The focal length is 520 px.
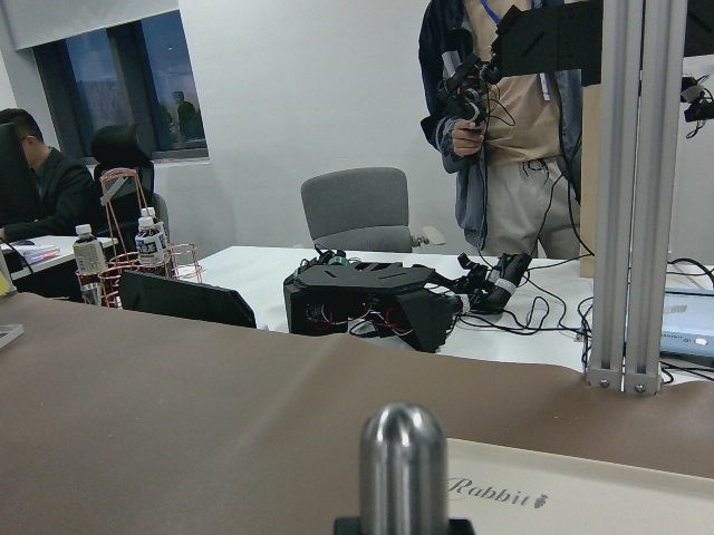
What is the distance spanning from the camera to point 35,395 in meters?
0.676

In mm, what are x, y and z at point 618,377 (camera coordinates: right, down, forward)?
(268, 115, 531)

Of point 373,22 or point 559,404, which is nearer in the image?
point 559,404

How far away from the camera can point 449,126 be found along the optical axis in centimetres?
147.8

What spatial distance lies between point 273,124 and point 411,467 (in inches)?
116.73

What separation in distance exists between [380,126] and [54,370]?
85.61 inches

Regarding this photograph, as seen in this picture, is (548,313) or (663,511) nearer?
(663,511)

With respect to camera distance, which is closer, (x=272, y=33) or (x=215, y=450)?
(x=215, y=450)

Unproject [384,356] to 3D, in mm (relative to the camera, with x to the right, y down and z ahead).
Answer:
(34, 118, 671)

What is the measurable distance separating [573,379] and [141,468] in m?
0.461

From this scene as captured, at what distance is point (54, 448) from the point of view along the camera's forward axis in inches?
21.97

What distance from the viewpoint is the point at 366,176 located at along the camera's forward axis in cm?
212.6

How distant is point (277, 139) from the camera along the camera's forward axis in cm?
294.5

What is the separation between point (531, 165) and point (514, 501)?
1218 mm

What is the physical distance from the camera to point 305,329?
957mm

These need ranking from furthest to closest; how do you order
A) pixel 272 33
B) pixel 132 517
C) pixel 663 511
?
pixel 272 33, pixel 132 517, pixel 663 511

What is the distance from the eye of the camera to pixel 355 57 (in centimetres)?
259.0

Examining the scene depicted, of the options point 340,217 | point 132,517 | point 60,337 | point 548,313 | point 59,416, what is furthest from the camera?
point 340,217

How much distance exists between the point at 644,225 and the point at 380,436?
442 millimetres

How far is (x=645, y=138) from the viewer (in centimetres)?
45.3

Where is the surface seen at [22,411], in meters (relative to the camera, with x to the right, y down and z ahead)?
(-0.418, 0.182, 0.640)

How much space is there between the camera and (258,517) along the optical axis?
433 mm

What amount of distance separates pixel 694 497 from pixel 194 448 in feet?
1.473
